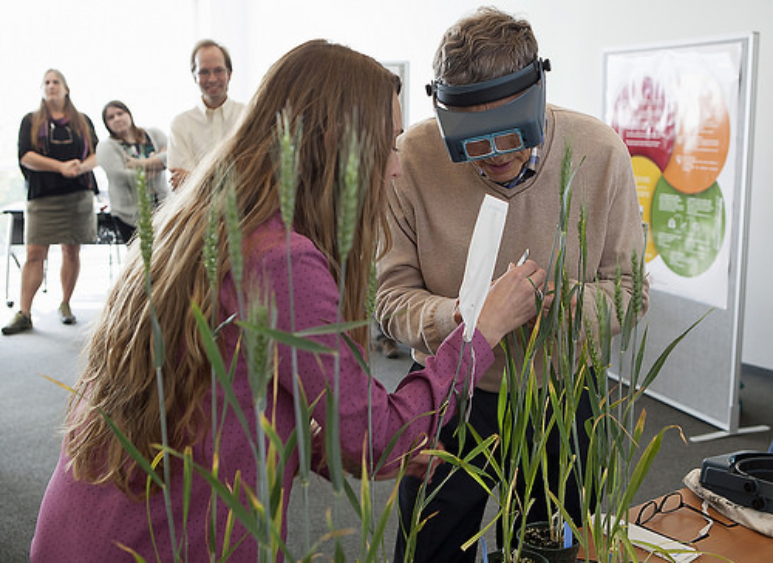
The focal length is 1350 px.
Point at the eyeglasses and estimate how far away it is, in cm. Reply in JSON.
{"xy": [676, 506], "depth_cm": 202.9}
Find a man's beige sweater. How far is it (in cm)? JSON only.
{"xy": [529, 226], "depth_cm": 222.1}
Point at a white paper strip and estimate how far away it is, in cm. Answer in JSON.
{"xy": [481, 260], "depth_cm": 176.4}
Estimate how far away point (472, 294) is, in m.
1.75
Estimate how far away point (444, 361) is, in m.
1.79
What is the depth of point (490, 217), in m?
1.79
